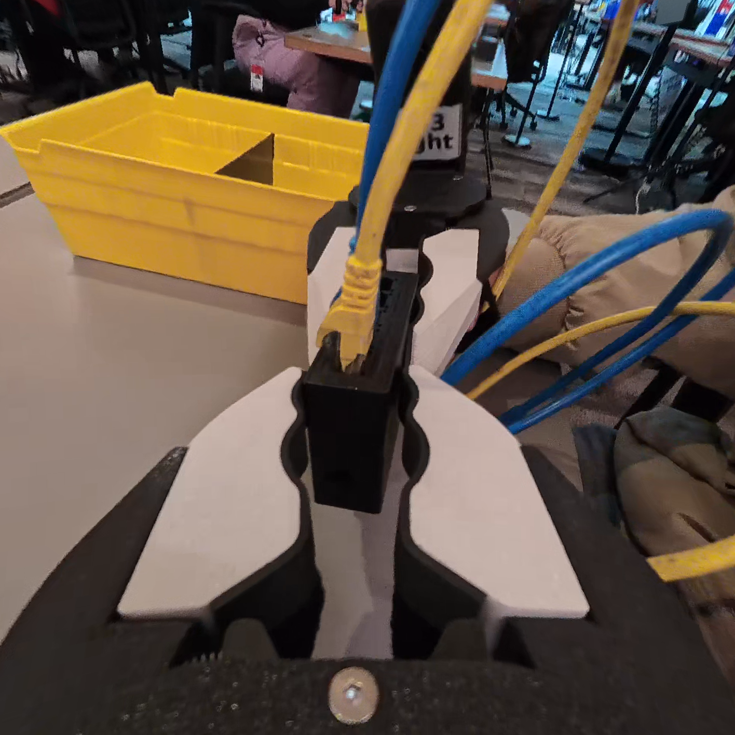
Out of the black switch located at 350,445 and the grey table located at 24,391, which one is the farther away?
The grey table is further away.
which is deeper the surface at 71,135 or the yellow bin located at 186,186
The surface at 71,135 is more distant.
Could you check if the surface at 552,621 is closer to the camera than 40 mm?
no
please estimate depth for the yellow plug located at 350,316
It's roughly 96 mm from the lens.
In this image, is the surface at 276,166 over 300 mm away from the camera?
yes
